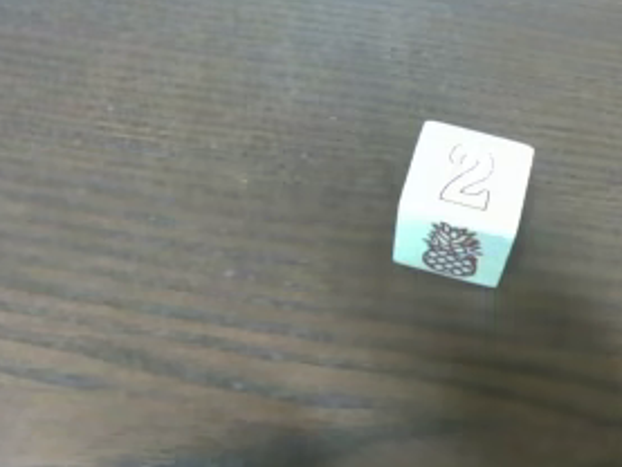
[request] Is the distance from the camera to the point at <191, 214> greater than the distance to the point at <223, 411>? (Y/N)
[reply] Y.
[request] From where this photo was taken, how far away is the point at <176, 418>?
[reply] 0.187 m.
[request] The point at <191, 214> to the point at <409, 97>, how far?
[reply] 0.077 m.
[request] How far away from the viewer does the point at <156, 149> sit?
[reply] 0.229 m.
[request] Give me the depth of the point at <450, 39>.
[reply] 0.249 m.
